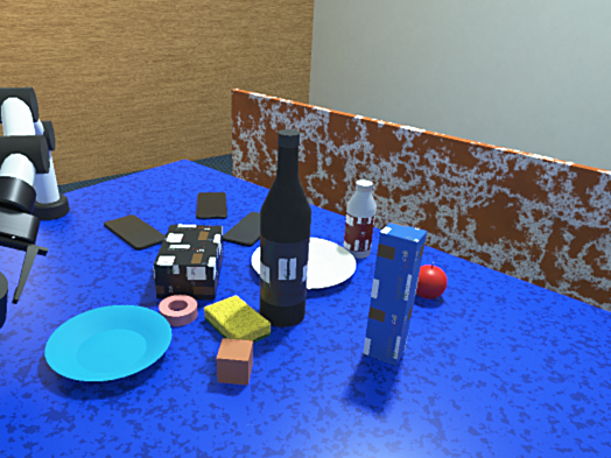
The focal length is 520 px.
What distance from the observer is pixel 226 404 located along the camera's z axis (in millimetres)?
653

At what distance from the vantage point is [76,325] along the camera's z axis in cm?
75.5

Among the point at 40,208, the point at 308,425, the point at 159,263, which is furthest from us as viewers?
the point at 40,208

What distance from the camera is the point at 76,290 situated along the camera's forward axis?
0.869 metres

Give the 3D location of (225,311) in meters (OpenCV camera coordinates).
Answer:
(-0.125, 0.130, 0.796)

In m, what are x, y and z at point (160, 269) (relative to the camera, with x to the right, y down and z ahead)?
(-0.239, 0.067, 0.836)

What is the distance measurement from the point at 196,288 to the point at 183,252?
6.7 cm

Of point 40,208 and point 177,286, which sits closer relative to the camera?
point 177,286

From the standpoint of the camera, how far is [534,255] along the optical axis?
1166 millimetres

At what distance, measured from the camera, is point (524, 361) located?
2.524 ft

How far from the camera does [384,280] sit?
2.291 ft

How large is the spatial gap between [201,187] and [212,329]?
23.95 inches

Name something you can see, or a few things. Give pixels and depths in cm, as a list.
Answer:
- sponge (237, 321): 77.6 cm
- phone (135, 232): 106.1 cm
- bottle (359, 220): 99.3 cm

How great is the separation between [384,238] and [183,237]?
40.6cm

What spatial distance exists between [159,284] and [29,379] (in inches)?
9.67

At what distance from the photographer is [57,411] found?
2.044ft

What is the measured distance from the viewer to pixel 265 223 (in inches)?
29.36
